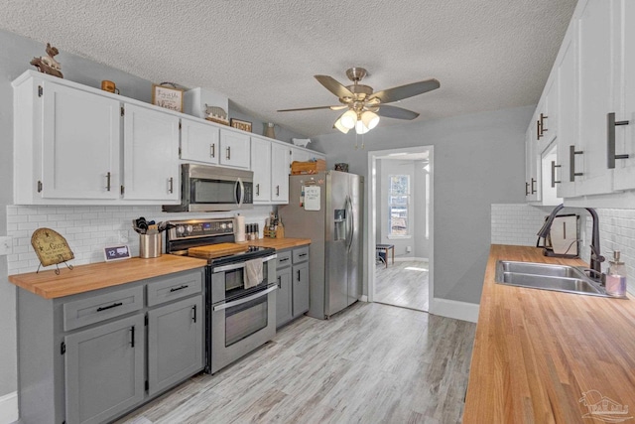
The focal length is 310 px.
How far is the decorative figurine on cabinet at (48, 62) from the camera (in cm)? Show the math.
Edge pixels: (35, 56), (61, 78)
Actual span ~ 21.3 cm
Apparent span = sqrt((61 - 35)**2 + (78 - 56)**2) = 34 px
Distance from the camera = focal length * actual span / apparent span = 310 * 21.3 / 34 = 194.2 cm
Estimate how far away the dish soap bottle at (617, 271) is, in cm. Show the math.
Edge pixels: (615, 250), (615, 297)
Actual span ~ 24.1 cm
Apparent span = 297 - 250 = 47 px
Distance from the camera = focal length * actual span / apparent span = 310 * 24.1 / 47 = 159.0 cm
